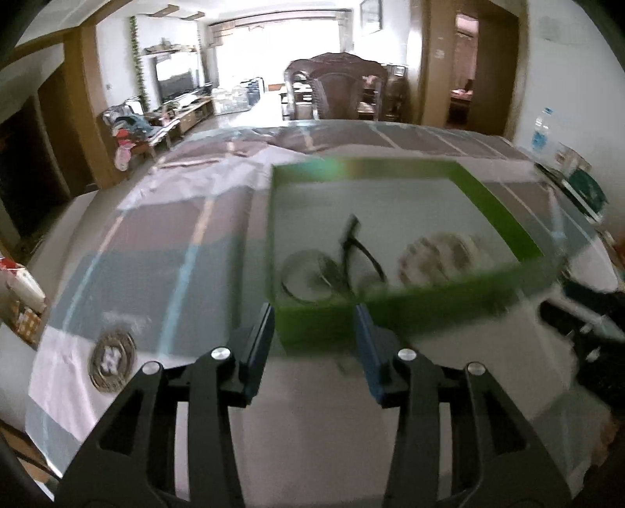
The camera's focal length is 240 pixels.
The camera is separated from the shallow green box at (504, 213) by 0.223 m.
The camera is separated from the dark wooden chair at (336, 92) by 0.872 m.
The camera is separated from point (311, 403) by 0.165 m.
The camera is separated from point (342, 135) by 0.571 m.
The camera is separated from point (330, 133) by 0.582 m.
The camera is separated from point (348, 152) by 0.470 m.
